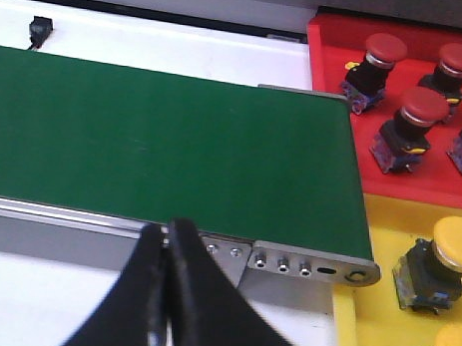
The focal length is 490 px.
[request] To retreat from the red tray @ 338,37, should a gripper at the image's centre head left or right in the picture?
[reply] Left
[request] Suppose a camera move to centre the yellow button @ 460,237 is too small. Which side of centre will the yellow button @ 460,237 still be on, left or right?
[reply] Right
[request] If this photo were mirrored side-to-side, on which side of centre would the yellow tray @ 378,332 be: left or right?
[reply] Left
